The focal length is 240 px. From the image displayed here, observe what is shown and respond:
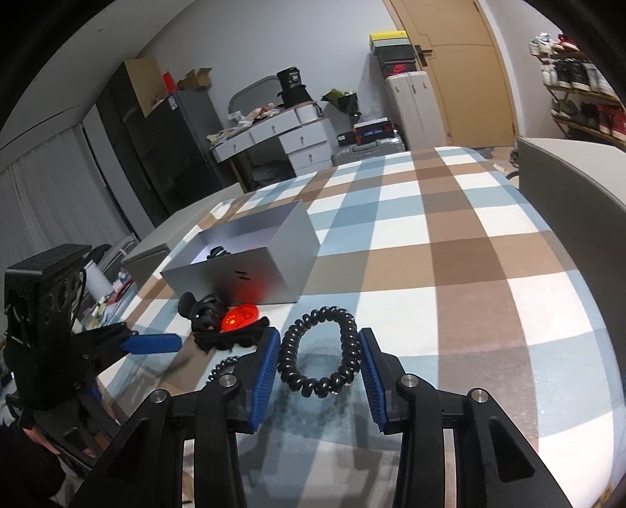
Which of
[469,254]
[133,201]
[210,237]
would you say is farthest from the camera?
[133,201]

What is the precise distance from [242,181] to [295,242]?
2117 millimetres

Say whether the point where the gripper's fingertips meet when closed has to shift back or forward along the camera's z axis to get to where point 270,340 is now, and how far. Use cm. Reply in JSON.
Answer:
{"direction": "back", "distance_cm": 2.3}

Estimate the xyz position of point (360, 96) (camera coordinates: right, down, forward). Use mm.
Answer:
(351, -1501, 1649)

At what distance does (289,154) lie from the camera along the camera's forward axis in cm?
169.7

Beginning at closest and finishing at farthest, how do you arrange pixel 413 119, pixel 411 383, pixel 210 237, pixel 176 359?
pixel 411 383 → pixel 176 359 → pixel 210 237 → pixel 413 119

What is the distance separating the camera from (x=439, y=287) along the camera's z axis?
0.586 feet

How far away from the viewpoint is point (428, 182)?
343 millimetres

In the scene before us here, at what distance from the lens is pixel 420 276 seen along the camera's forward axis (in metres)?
0.20

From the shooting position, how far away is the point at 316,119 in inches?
60.30

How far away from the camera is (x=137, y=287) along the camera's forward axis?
77.0 centimetres

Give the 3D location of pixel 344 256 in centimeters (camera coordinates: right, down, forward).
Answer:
(2.6, -1.6, 26.2)

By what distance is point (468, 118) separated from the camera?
59.68 inches

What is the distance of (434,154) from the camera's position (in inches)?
17.84

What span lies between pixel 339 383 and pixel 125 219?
3.64 m

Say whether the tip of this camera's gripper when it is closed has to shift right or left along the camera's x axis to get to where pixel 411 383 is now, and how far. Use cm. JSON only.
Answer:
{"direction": "right", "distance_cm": 3.2}

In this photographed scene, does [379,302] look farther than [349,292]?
No

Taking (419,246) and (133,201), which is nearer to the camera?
(419,246)

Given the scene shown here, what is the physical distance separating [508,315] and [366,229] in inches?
7.70

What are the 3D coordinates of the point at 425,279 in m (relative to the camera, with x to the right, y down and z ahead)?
(0.089, 0.007, 0.190)

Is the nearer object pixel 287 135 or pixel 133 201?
pixel 287 135

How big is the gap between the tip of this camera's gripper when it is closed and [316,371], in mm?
47

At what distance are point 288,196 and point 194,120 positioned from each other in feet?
6.25

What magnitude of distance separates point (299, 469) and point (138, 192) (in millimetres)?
3211

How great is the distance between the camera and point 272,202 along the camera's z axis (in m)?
0.54

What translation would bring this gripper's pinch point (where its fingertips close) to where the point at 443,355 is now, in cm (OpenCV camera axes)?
(7.8, 1.8, 0.4)

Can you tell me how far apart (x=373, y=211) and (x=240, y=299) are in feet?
0.69
